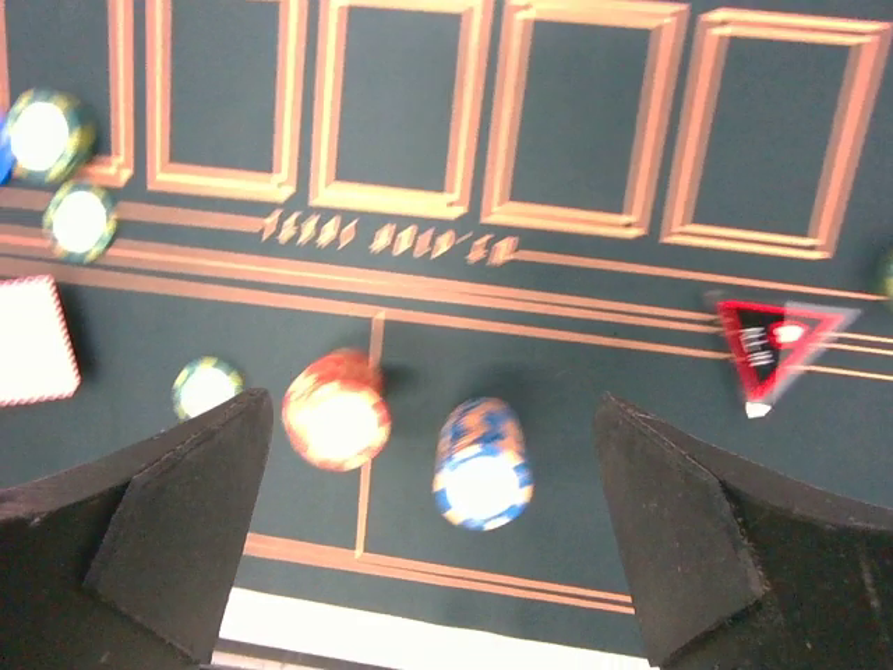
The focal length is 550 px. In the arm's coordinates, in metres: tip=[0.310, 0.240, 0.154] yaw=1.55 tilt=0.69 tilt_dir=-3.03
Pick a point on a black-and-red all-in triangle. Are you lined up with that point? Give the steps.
Black-and-red all-in triangle: pixel (773, 341)
Where the gripper would land if it went straight down: (467, 317)
Offset right in the image ≈ 0.155 m
Offset up in the image ≈ -0.008 m
Image right, in the arm's axes = (cos(yaw), sin(yaw)) = (cos(1.55), sin(1.55)) = (0.021, 1.000)
Image up, in the arm's axes = (-sin(yaw), cos(yaw)) = (-1.000, 0.021)
Move = offset right × image right + offset up × image up = 0.155 × (0.021, 1.000) + (-0.008) × (-1.000, 0.021) = (0.011, 0.155) m
Goal = tip + move = (0.310, 0.240) + (0.011, 0.155) = (0.321, 0.395) m
Length of the move = √(0.011² + 0.155²) = 0.155 m
Lined up (within 0.02 m)? 0.155 ≥ 0.02, so no
